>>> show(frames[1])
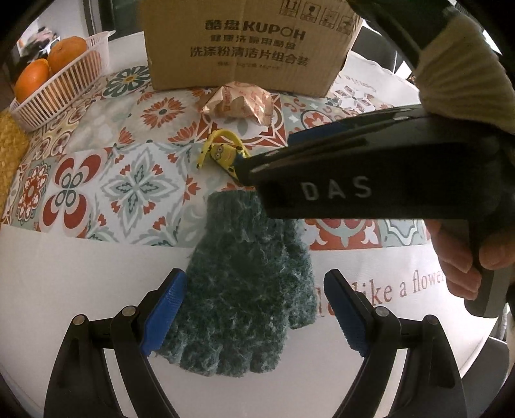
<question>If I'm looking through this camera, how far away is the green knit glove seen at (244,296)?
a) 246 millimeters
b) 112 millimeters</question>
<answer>b)</answer>
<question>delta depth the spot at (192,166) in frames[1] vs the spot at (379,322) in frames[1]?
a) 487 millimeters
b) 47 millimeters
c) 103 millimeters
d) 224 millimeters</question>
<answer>c)</answer>
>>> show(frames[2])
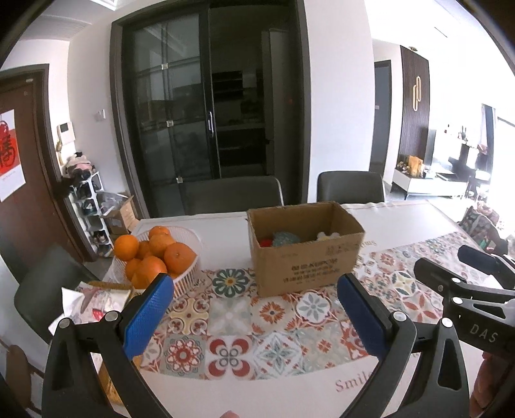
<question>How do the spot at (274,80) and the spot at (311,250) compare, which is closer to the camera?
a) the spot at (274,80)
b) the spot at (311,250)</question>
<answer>b)</answer>
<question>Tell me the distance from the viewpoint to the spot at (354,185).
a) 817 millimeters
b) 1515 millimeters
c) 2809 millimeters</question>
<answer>a)</answer>
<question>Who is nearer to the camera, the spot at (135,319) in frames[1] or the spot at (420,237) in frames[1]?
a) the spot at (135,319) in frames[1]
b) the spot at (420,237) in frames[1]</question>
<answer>a)</answer>
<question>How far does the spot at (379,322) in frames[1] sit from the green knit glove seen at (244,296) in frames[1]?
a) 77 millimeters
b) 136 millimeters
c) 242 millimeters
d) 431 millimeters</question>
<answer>a)</answer>
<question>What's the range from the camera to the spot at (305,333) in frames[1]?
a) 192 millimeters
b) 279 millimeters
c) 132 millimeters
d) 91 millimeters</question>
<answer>c)</answer>
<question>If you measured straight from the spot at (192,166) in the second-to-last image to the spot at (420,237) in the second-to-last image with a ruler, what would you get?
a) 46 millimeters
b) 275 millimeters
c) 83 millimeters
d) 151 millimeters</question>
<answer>b)</answer>
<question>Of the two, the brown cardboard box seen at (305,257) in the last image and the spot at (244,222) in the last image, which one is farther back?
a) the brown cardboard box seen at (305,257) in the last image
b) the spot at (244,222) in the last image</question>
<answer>b)</answer>
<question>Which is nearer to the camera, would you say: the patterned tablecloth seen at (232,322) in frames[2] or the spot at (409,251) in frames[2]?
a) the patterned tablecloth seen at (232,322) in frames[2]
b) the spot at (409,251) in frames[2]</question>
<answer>a)</answer>
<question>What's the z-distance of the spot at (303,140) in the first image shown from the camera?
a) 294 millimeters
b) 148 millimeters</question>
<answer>b)</answer>
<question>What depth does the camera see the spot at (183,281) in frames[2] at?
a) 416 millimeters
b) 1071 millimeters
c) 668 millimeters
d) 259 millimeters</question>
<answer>a)</answer>
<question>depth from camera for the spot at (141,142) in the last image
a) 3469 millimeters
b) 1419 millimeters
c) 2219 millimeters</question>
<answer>b)</answer>
